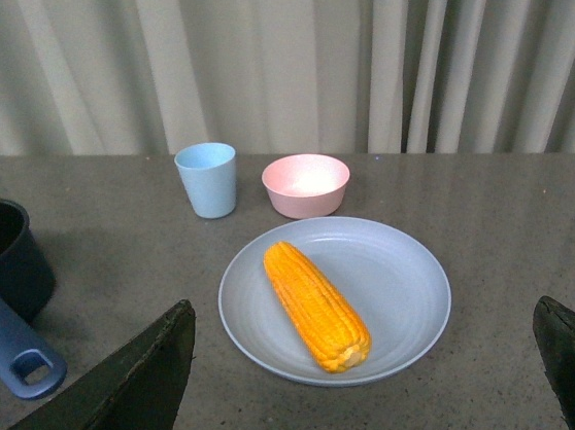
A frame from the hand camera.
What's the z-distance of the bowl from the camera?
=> 61.4 centimeters
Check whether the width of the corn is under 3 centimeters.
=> no
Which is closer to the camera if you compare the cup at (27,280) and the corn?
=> the corn
